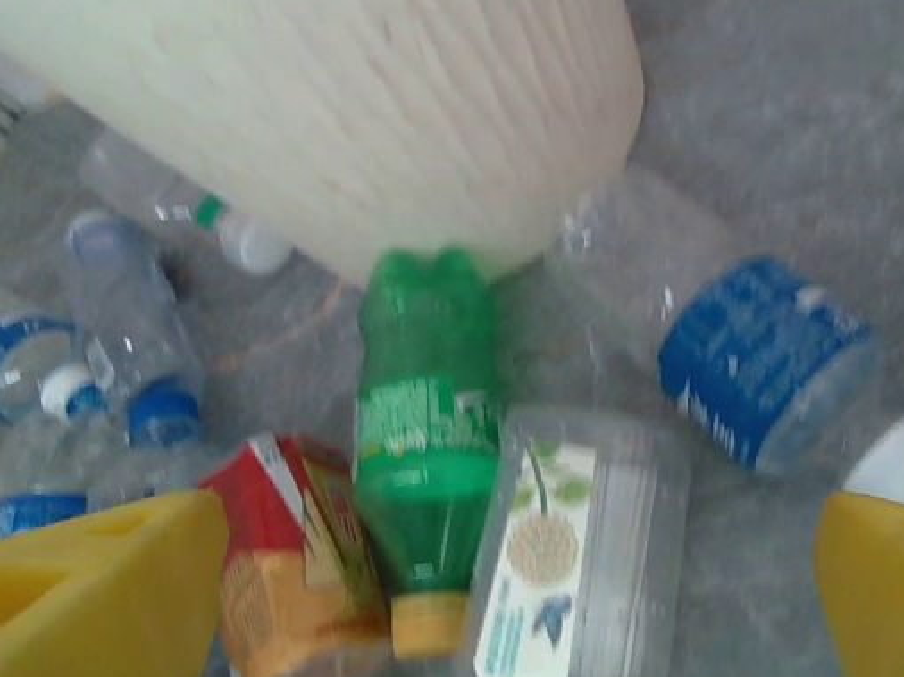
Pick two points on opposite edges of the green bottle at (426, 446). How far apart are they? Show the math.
Real size ≈ 15.8 cm
Opposite edges: (417, 656), (436, 255)
Size in the image = sqrt((436 - 417)^2 + (656 - 255)^2) = 401 px
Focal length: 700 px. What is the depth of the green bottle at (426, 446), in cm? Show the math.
Depth = focal length * real size / size in the image = 700 * 15.8 / 401 = 27.6 cm
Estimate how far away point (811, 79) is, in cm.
33.4
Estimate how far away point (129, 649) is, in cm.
7.2
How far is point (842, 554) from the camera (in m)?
0.09
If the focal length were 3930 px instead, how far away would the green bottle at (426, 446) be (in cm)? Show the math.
Depth = focal length * real size / size in the image = 3930 * 15.8 / 401 = 154.8 cm
